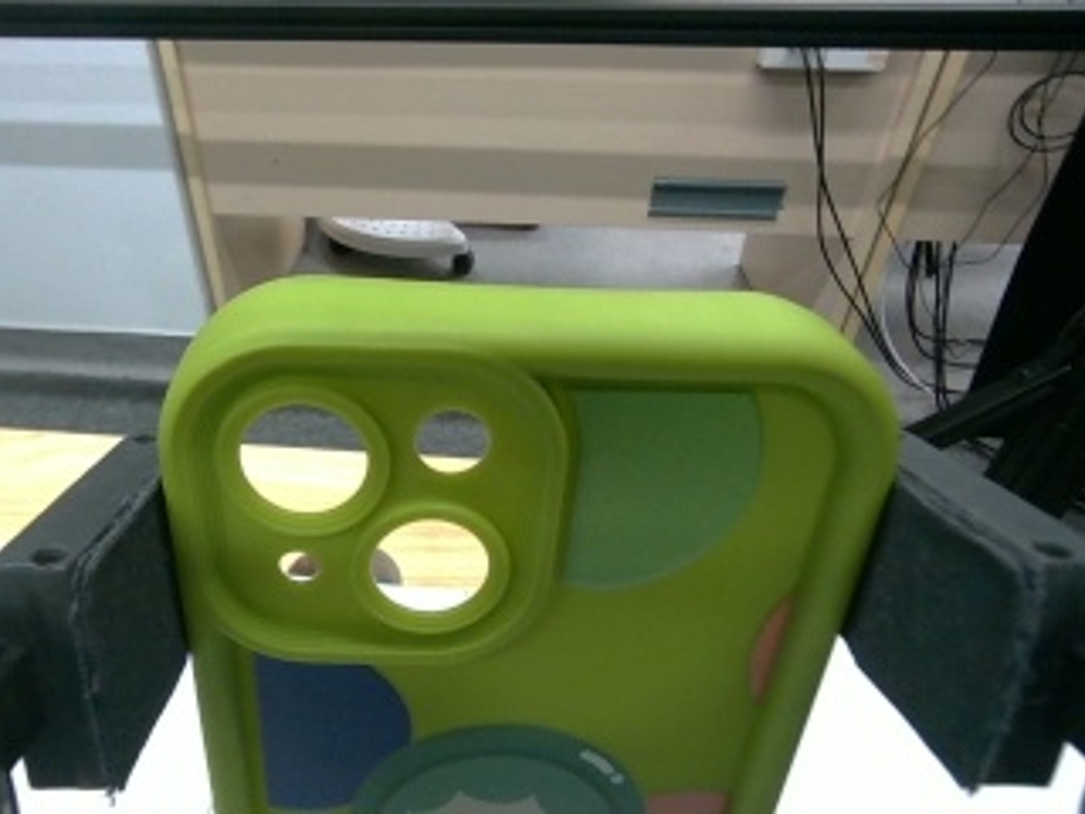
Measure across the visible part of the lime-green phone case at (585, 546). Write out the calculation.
Real size: about 7.3 cm
Edges: (178, 546), (866, 546)
Size in pixels = 866 - 178 = 688 px
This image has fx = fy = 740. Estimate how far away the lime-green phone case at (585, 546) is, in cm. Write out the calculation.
Depth = focal length * real size / size in pixels = 740 * 7.3 / 688 = 7.9 cm
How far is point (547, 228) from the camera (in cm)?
207.6
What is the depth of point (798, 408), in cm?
7.2
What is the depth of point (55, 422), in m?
1.417
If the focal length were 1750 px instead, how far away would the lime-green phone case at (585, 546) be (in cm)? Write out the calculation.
Depth = focal length * real size / size in pixels = 1750 * 7.3 / 688 = 18.6 cm
